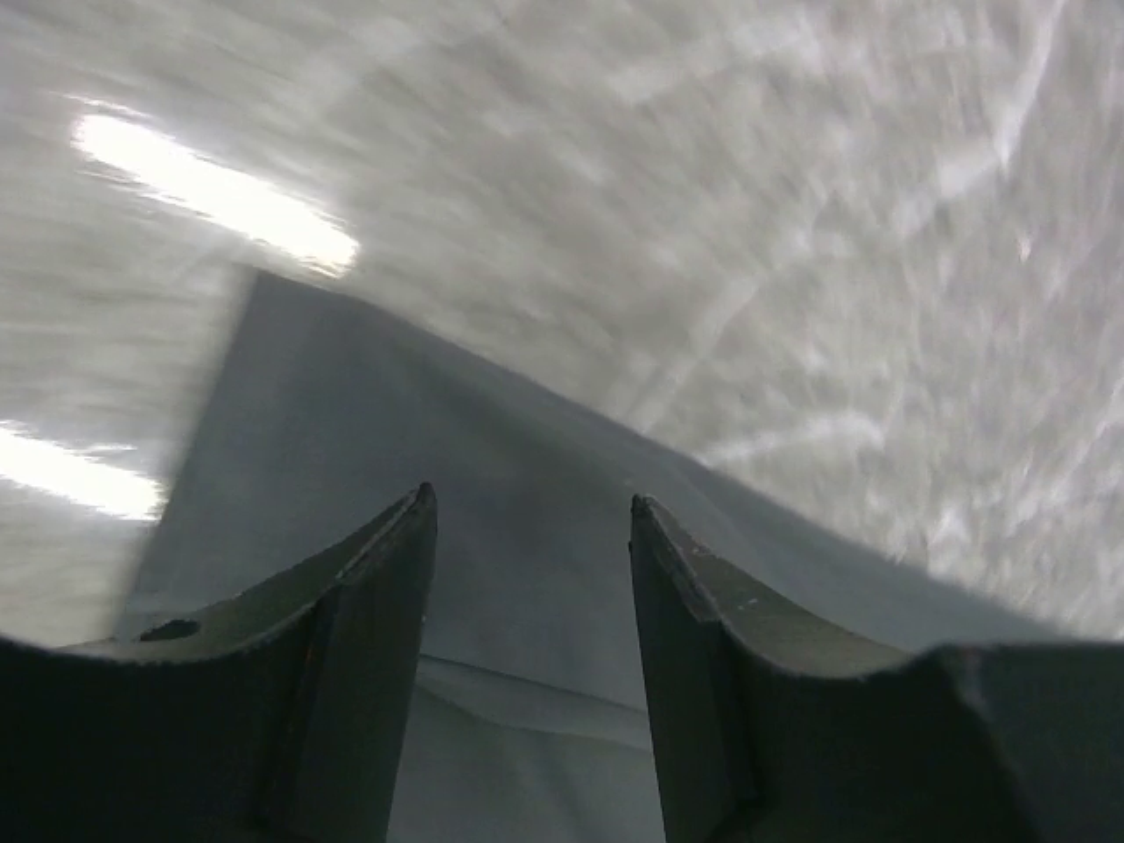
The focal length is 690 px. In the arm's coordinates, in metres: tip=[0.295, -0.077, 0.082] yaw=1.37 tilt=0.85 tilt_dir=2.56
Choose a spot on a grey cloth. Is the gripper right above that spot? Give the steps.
Grey cloth: at (341, 408)
Spot straight below the gripper: (454, 459)
Offset right in the picture ≈ -0.033 m
Offset up in the picture ≈ 0.017 m
Picture right, in the arm's axes = (cos(yaw), sin(yaw)) = (cos(1.37), sin(1.37)) = (0.199, 0.980)
Picture up, in the arm's axes = (-sin(yaw), cos(yaw)) = (-0.980, 0.199)
Move = offset right * picture right + offset up * picture up = -0.033 * (0.199, 0.980) + 0.017 * (-0.980, 0.199) = (-0.023, -0.029) m
New position = tip + move = (0.295, -0.077) + (-0.023, -0.029) = (0.272, -0.106) m
Distance to move = sqrt((-0.023)^2 + (-0.029)^2) = 0.037 m
Lined up (within 0.02 m)? 0.037 >= 0.02, so no
